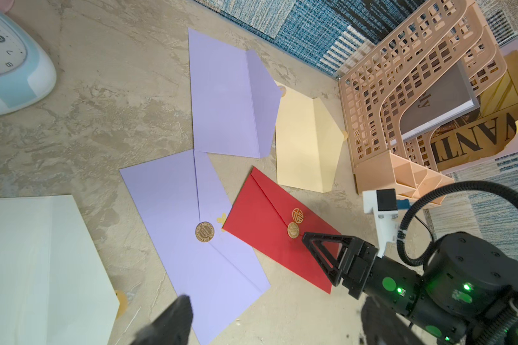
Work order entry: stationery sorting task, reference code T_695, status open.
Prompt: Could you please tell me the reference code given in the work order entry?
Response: The reference code is T_695.

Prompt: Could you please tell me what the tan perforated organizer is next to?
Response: It is next to the pale yellow envelope.

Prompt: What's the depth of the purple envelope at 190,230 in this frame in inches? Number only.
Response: 10.7

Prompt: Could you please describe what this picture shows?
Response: A black robot gripper is positioned over several colored envelopes lying on a marbled surface, with a tan perforated organizer and patterned material nearby.

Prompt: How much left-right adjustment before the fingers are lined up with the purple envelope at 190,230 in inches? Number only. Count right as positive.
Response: -4.5

